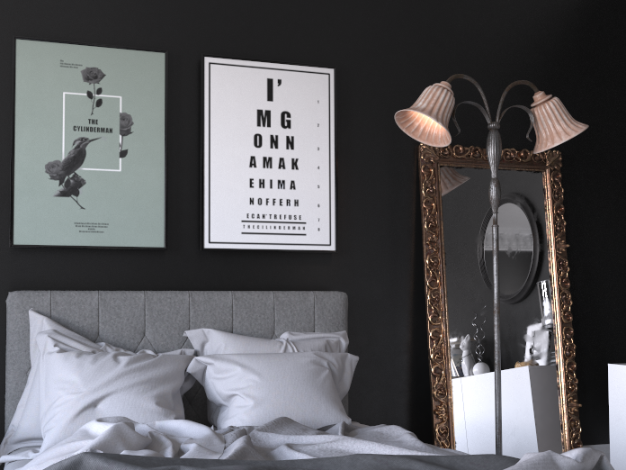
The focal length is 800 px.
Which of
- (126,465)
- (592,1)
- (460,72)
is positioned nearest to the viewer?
(126,465)

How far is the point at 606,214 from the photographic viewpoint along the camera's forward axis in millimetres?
5234

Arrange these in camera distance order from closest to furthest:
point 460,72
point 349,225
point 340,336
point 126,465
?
point 126,465
point 340,336
point 349,225
point 460,72

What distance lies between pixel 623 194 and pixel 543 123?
52.1 inches

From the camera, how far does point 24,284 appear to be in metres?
4.04

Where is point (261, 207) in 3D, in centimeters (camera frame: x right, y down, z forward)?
(-29, -15, 443)

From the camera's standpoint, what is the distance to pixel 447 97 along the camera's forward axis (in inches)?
160

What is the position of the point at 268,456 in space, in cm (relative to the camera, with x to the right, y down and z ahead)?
(-16, 79, 282)

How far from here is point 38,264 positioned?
407 cm

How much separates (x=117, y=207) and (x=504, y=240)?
231cm

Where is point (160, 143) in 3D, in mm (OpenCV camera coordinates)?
(-816, -487, 4279)

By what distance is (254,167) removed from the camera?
4.44 metres

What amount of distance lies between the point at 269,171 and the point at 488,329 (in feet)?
5.27

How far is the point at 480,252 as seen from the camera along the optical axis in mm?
4816

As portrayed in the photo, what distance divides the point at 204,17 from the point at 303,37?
580mm

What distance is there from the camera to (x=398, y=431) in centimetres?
326

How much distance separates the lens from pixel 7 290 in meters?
4.01

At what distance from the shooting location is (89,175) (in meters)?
4.15

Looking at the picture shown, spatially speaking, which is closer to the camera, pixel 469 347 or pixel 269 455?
pixel 269 455

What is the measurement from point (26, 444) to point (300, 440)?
1.40m

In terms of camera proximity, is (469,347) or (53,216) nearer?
(53,216)

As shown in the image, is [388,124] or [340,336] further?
[388,124]

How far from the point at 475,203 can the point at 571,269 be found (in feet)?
2.70
